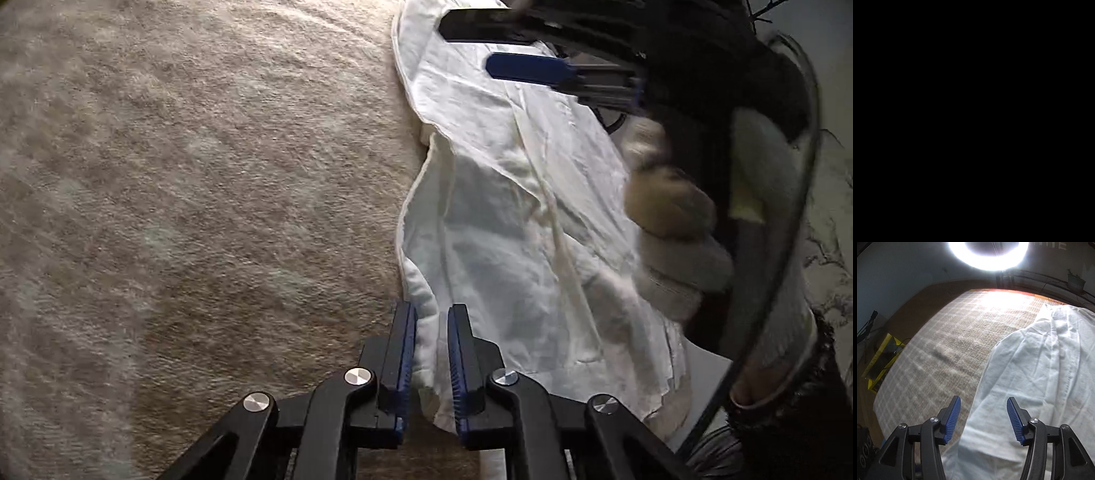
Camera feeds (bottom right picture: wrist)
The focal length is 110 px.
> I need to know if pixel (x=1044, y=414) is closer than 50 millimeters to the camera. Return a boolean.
false
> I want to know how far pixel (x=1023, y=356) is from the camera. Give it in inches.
7.1 inches
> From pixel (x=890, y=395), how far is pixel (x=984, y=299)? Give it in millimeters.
434 millimeters
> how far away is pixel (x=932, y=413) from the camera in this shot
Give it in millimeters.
187 millimeters
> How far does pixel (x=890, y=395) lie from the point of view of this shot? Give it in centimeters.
25.3 centimeters
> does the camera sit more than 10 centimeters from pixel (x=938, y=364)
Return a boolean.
true
